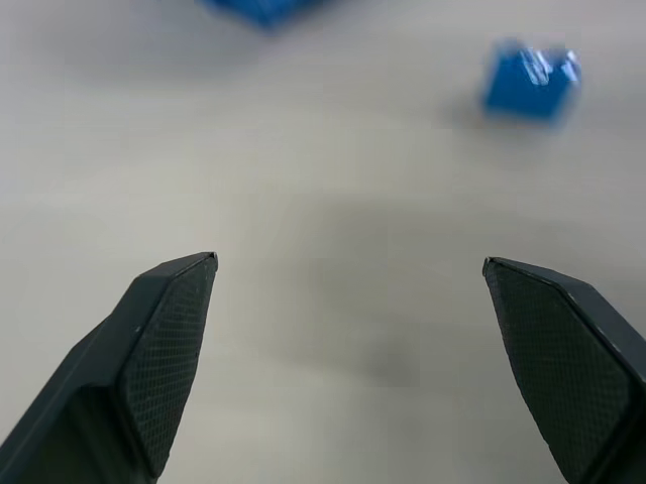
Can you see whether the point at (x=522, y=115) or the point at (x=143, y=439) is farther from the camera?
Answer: The point at (x=522, y=115).
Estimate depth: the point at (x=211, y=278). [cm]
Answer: 9 cm.
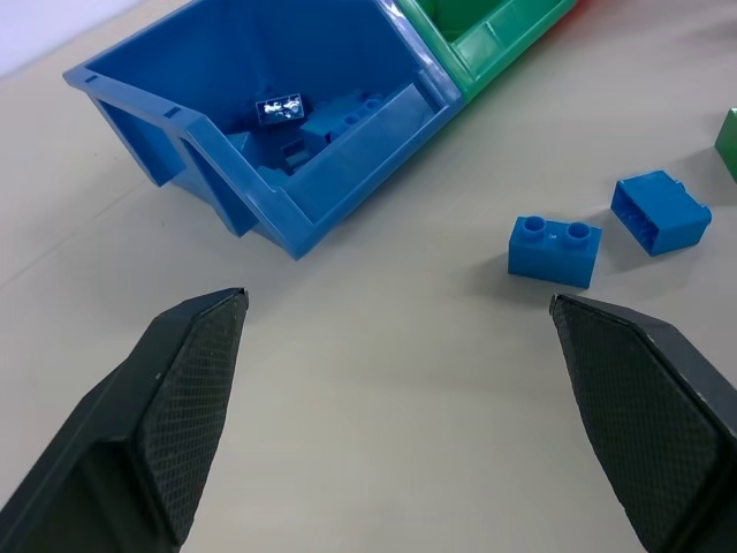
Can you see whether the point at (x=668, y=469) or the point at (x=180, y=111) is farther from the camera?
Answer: The point at (x=180, y=111).
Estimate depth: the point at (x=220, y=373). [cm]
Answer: 8 cm.
